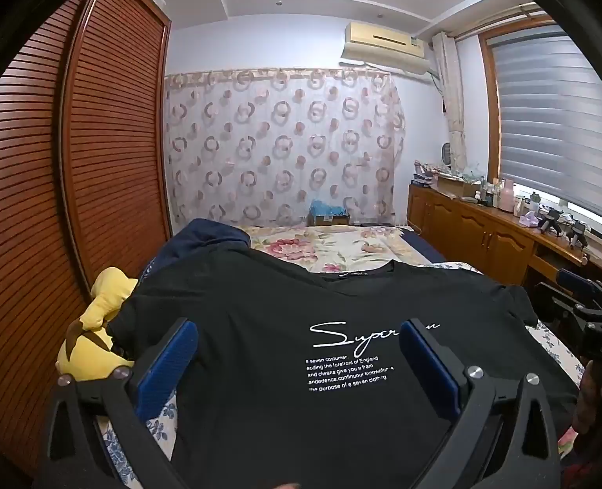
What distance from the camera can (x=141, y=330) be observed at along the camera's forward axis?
0.220 metres

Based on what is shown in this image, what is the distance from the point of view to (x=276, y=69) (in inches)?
69.16

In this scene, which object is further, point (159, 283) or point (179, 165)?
point (179, 165)

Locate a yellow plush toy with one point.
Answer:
(93, 326)

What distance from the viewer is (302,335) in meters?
0.301

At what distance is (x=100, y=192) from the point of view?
24.52 inches

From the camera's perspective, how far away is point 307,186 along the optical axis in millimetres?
2195

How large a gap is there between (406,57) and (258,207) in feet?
6.933

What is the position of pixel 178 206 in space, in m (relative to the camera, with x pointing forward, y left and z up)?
(2.107, 1.185, 0.374)

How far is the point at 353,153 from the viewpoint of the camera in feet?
6.928

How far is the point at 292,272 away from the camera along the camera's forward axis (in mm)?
423

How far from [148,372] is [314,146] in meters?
2.226

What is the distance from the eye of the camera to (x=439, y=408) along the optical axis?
0.200 ft

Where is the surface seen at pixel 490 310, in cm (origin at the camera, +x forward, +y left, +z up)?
(32.0, -34.0, -11.6)

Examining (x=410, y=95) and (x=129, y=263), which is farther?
(x=410, y=95)

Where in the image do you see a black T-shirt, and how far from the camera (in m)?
(285, 311), 0.334 m

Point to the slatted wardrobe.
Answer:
(66, 185)

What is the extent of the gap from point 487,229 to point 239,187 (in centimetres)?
205.5

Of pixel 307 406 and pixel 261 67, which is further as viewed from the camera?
pixel 261 67

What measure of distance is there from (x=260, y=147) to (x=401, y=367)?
2104mm
